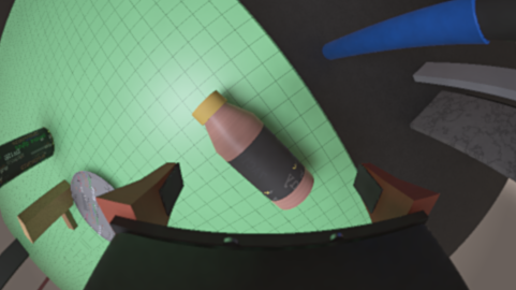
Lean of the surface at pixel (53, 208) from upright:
0 degrees
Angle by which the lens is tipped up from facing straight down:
20 degrees
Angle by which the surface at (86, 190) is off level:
0 degrees
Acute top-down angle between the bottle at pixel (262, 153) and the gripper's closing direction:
45 degrees
